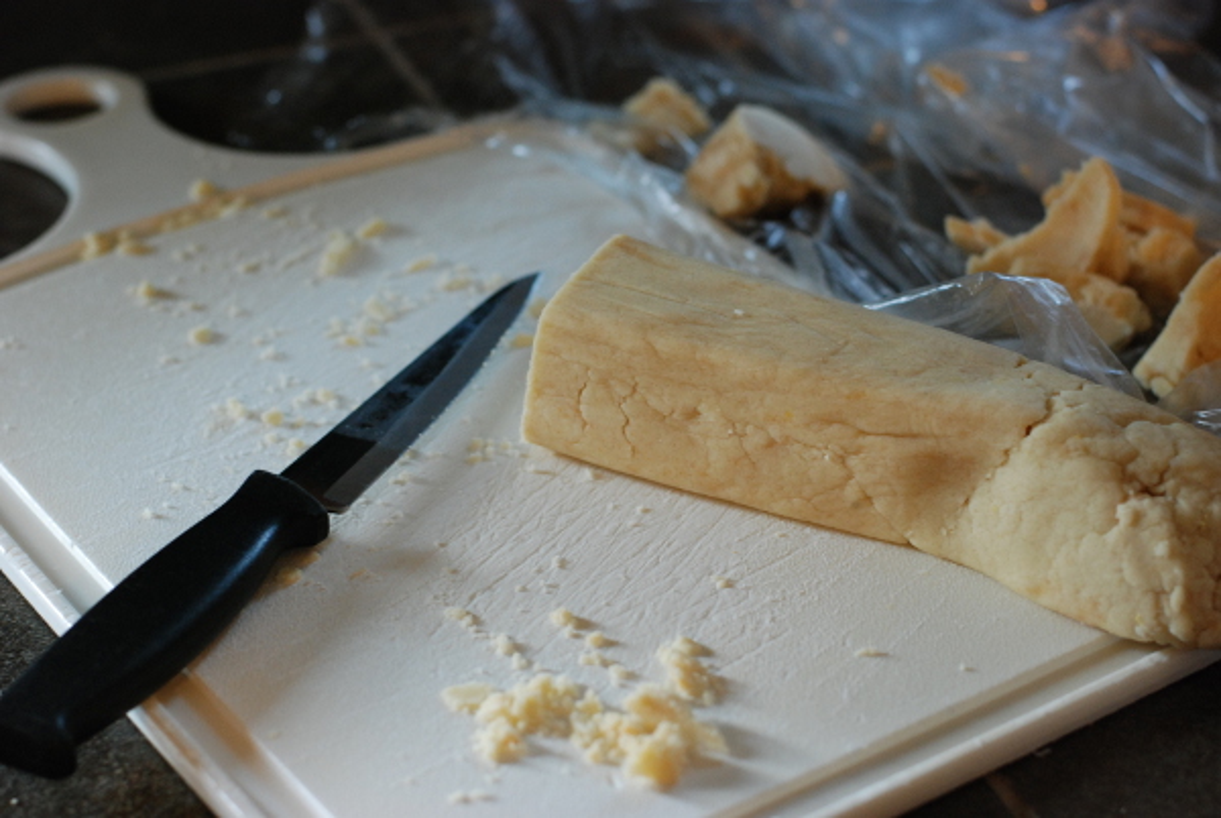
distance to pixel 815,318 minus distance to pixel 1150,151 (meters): -0.154
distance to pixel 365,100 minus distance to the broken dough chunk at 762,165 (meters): 0.108
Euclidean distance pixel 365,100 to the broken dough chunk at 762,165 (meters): 0.186
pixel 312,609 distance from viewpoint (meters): 0.454
